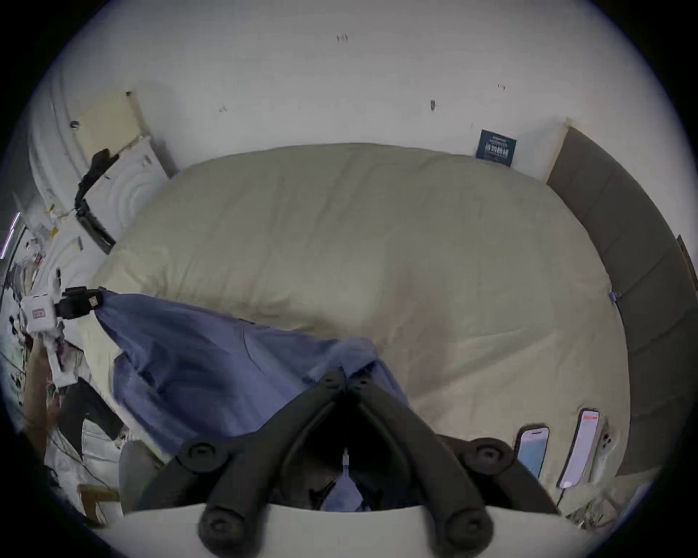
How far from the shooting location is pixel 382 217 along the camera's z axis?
0.439 meters

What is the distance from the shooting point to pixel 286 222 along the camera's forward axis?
459mm

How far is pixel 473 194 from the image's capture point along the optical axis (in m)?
0.479

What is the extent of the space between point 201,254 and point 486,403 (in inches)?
25.62

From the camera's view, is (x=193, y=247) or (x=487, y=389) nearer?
(x=487, y=389)

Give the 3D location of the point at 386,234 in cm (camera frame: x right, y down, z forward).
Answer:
(7.6, -9.3, 41.1)

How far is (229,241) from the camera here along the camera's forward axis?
0.441 metres

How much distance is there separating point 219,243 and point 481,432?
646 millimetres

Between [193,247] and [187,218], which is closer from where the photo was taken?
[193,247]

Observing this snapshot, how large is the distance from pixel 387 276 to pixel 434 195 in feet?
0.950

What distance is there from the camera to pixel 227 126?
0.753 m

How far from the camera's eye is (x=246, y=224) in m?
0.470

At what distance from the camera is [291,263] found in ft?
1.275

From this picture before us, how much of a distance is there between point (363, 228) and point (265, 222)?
239mm

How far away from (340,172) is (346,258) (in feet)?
1.151

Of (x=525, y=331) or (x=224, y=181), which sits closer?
(x=525, y=331)

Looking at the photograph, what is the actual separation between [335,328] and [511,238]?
0.439m

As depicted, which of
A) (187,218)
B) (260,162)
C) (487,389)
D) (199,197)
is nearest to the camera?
(487,389)

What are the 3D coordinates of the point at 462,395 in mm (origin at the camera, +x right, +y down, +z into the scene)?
(163, 167, 239)

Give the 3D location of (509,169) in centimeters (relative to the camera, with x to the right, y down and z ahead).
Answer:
(67.7, -46.5, 61.2)

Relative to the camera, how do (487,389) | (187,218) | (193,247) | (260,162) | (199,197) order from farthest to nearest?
(260,162) > (199,197) > (187,218) > (193,247) > (487,389)

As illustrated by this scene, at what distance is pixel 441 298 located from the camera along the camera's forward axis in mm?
323

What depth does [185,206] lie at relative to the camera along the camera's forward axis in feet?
1.932
